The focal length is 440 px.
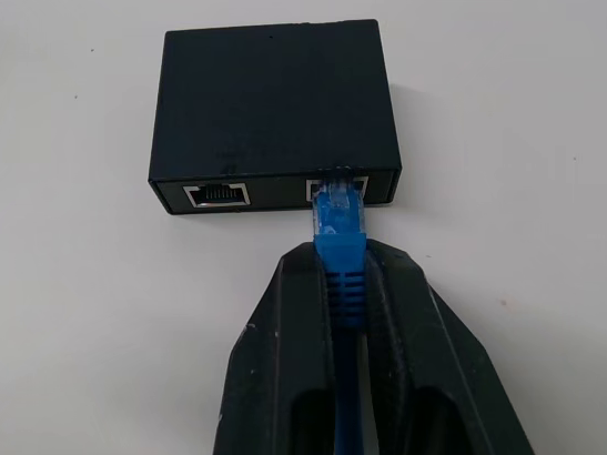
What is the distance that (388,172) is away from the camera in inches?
3.80

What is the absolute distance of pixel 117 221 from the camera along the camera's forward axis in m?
0.114

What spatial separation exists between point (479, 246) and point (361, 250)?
4.0 centimetres

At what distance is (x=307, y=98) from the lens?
0.101m

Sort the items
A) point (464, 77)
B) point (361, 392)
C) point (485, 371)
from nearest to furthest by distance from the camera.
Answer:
point (485, 371) < point (361, 392) < point (464, 77)

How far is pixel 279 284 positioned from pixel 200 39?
69 mm

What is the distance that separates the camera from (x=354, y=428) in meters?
0.082

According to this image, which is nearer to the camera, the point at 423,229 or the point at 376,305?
the point at 376,305

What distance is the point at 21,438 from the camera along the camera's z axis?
0.096 metres

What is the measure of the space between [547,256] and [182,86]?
0.322ft

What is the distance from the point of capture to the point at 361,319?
0.285ft

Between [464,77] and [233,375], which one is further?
[464,77]

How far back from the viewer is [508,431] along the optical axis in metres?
0.057

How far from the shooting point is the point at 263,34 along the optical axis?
0.354 ft

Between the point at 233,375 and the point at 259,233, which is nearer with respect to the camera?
the point at 233,375

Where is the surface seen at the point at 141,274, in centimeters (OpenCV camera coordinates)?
(-4.0, 1.2, 10.9)

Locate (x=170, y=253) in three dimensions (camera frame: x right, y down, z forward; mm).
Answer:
(-34, 7, 110)

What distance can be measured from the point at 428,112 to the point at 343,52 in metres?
0.034

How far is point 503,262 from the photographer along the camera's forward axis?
0.353 feet

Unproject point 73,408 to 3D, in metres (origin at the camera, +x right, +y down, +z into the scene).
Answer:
(-0.052, 0.041, 0.098)

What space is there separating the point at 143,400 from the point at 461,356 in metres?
0.071

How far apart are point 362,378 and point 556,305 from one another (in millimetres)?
52

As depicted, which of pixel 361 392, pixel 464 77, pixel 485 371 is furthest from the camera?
pixel 464 77
